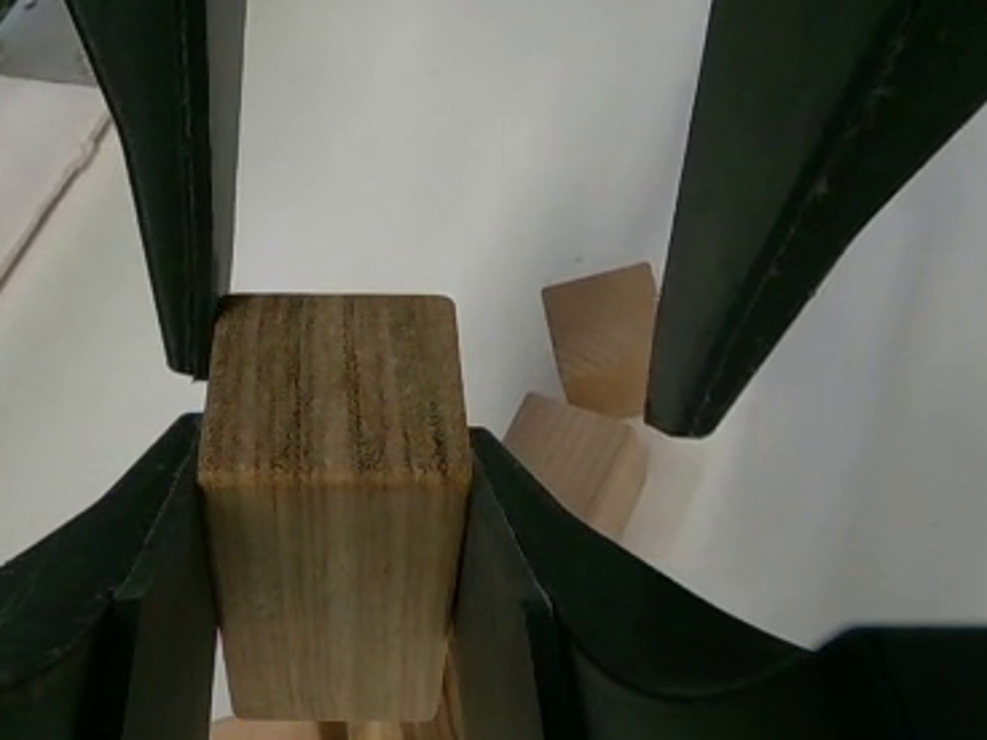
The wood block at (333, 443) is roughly 2.9 centimeters across.
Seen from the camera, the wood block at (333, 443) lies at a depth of 11.6 centimeters.
